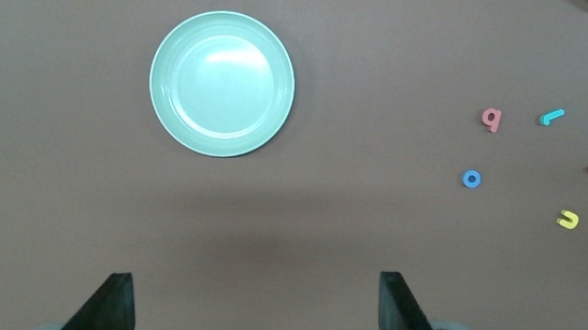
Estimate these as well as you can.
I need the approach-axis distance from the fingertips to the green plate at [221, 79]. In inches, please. 17.0 in ahead.
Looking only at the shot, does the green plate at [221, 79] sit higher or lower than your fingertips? The green plate at [221, 79] is higher in the shot.
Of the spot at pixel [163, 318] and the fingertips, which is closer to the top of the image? The fingertips are closer to the top edge than the spot at pixel [163, 318].
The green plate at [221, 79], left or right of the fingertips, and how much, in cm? 7.7 cm left, roughly.
